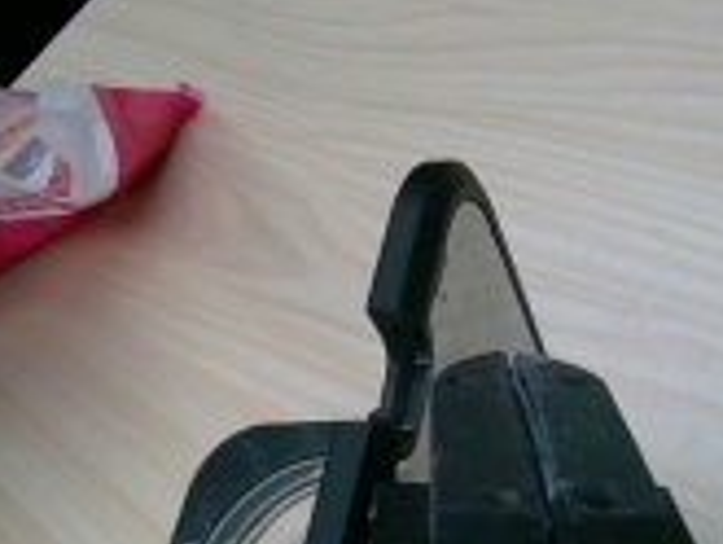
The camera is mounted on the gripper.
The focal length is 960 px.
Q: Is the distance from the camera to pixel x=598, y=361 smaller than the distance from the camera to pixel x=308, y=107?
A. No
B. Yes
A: B. Yes
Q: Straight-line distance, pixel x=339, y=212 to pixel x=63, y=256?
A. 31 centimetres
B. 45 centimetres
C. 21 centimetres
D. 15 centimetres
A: D. 15 centimetres
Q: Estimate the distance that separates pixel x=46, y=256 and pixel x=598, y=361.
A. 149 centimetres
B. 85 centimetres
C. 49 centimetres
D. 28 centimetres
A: D. 28 centimetres
